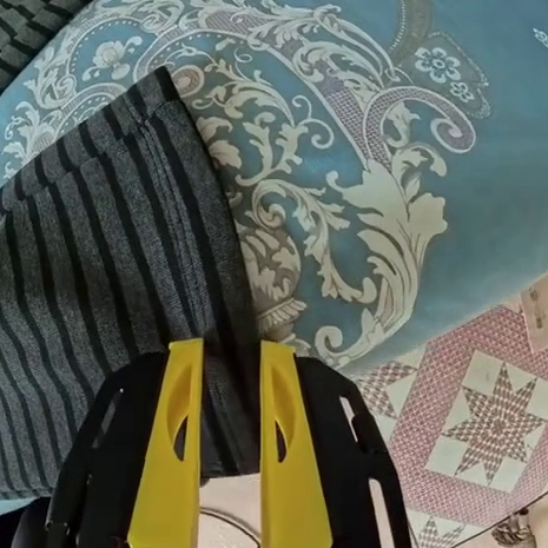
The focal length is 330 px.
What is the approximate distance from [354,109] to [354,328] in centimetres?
16.9

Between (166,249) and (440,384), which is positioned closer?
(166,249)

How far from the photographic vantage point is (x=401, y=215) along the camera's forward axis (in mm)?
233

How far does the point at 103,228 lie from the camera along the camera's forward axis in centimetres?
23.3

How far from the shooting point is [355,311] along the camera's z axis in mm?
229

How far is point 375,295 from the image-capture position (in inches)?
9.00

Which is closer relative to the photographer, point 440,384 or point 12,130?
point 12,130

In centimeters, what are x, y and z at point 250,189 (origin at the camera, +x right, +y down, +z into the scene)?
(-1.6, -6.3, 24.5)

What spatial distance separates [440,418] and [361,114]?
82.1 centimetres

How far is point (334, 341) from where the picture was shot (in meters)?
0.23

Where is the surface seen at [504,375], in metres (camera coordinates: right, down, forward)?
(0.642, 0.234, 0.760)

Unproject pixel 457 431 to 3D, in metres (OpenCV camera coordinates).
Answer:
(0.520, 0.397, 0.763)

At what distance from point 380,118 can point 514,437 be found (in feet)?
3.15

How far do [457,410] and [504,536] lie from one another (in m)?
0.49

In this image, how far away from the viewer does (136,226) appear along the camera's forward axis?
9.13 inches

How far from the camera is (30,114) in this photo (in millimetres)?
285

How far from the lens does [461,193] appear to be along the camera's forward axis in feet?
0.76

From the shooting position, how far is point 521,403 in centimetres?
74.4

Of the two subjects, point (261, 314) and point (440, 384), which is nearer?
point (261, 314)

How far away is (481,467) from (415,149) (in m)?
0.93

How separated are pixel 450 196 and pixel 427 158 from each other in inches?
1.28
